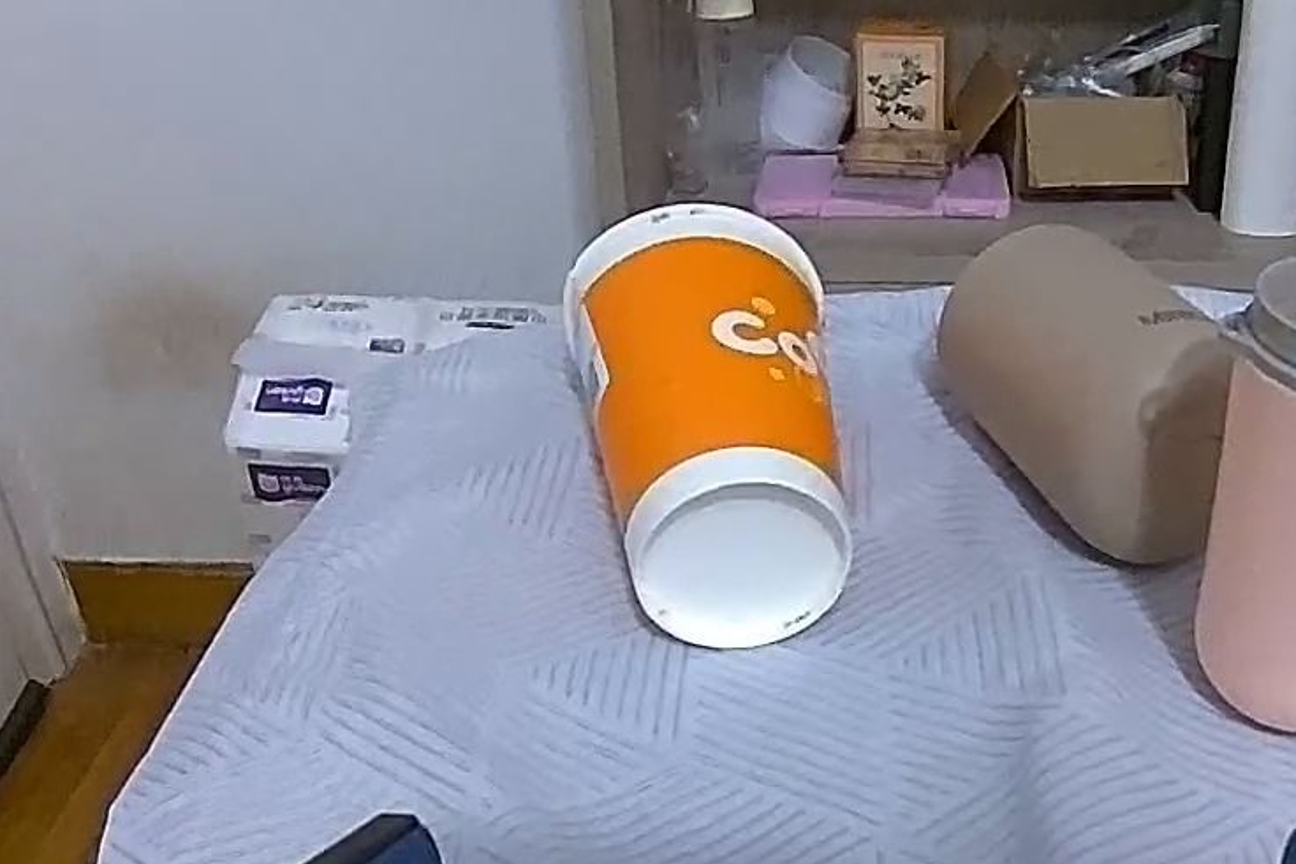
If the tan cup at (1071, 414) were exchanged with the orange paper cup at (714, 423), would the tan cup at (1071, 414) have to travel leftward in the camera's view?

yes

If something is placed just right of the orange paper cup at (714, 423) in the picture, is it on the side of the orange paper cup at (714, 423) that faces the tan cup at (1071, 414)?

yes

